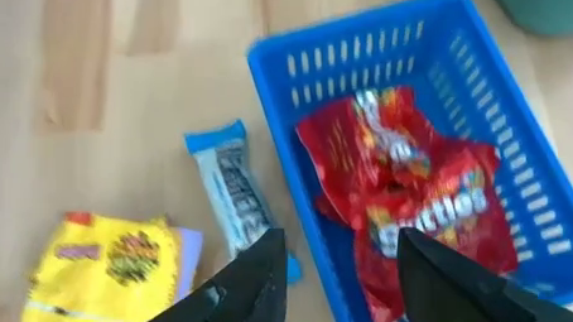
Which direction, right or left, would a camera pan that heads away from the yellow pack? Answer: right
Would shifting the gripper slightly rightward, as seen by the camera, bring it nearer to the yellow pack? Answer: no
